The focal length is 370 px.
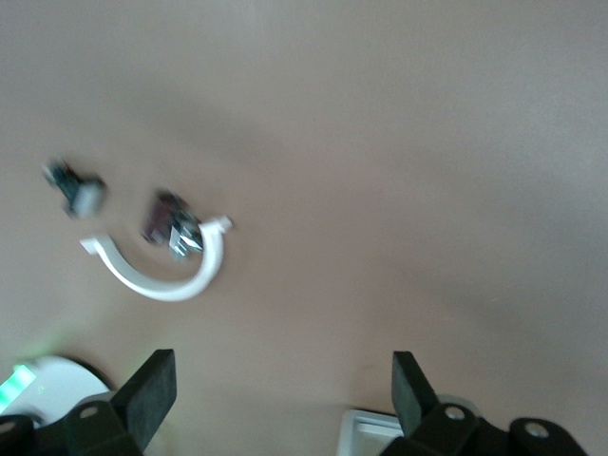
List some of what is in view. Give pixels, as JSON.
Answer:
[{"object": "white ring", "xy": [169, 292]}]

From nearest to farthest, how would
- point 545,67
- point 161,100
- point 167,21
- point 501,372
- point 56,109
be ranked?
1. point 545,67
2. point 167,21
3. point 161,100
4. point 56,109
5. point 501,372

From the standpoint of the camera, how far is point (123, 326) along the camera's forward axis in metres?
0.54

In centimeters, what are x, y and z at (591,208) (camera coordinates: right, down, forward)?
(28.6, -2.4, 36.7)

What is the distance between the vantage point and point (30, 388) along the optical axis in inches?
21.58

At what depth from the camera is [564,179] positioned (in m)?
0.36

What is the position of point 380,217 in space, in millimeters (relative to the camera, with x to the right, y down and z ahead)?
(81, -17, 408)

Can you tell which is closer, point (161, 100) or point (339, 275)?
point (161, 100)

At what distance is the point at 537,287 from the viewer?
1.343 ft

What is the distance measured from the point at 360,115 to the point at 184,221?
0.23 m

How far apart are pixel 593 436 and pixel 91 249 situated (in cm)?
70.6

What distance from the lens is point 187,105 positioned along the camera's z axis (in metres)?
0.40

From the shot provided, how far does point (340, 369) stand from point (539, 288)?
0.27 metres

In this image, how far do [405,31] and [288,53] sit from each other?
11.1 centimetres

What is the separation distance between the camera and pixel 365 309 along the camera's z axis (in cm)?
45.9

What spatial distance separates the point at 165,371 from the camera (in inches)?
5.52

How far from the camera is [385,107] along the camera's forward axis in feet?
1.19

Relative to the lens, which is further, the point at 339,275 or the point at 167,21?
the point at 339,275
